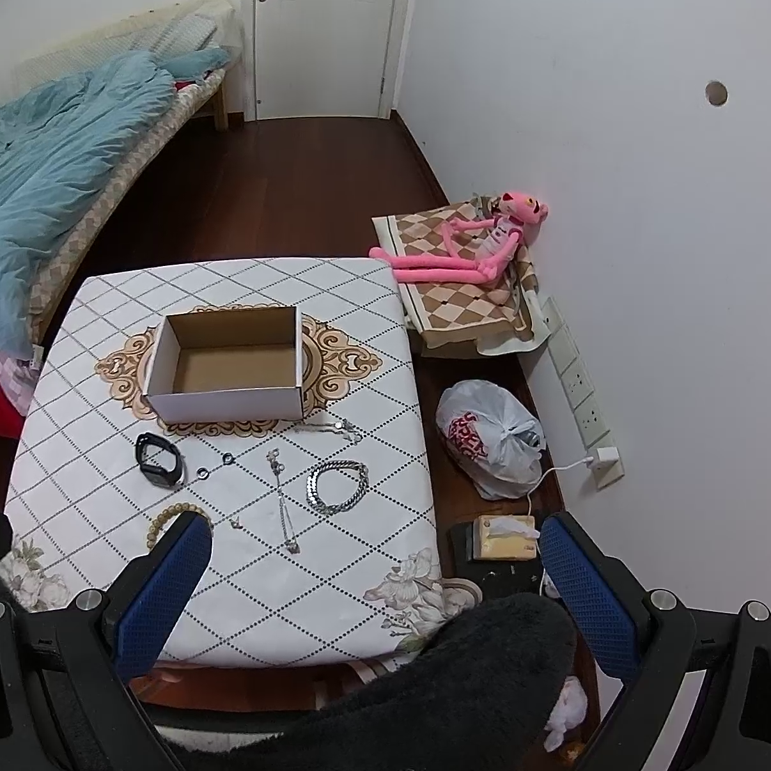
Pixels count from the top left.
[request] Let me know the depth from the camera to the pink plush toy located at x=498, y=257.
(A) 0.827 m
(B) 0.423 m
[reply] (A)
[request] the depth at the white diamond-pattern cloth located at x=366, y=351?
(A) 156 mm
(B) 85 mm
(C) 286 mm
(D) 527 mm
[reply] (D)
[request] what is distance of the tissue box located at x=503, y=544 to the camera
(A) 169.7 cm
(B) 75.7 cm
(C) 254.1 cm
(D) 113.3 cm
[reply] (B)
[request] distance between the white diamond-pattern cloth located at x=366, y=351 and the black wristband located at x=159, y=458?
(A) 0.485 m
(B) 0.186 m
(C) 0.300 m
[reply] (C)
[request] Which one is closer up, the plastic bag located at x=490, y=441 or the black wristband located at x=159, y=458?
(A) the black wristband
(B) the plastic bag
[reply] (A)
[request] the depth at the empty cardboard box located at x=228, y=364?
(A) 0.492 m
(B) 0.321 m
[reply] (A)
